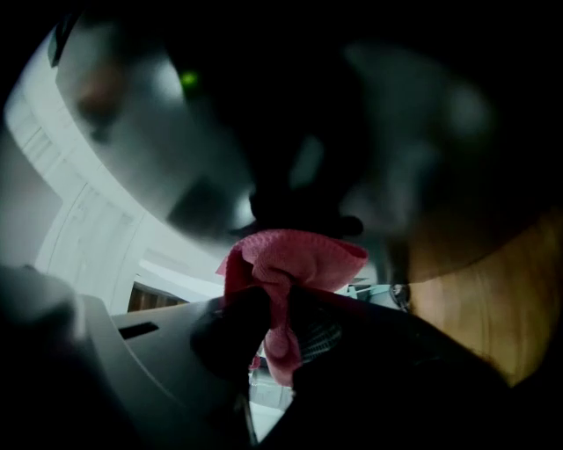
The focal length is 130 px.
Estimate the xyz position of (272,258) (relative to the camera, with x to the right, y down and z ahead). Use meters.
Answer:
(-0.006, 0.027, 0.096)

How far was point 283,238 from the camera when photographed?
0.10 m

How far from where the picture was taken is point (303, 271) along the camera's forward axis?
99 millimetres

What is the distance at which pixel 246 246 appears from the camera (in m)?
0.10

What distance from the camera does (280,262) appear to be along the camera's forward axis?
96mm

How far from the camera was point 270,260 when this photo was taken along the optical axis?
0.10 metres

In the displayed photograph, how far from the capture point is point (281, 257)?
0.10 meters

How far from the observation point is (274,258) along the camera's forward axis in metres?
0.10

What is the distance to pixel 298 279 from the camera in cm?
10.0
